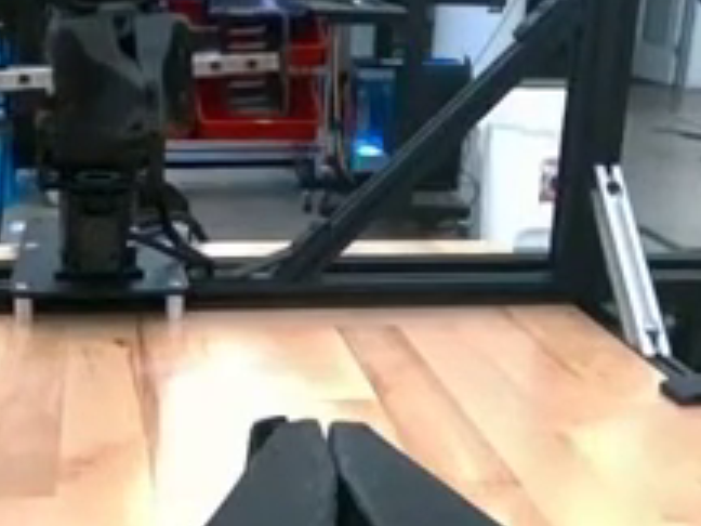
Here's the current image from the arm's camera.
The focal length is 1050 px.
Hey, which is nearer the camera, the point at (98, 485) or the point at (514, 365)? the point at (98, 485)
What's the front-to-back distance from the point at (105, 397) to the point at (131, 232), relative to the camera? about 152mm
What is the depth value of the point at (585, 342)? about 744mm
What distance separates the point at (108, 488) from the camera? about 502mm
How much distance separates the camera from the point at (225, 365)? about 661mm
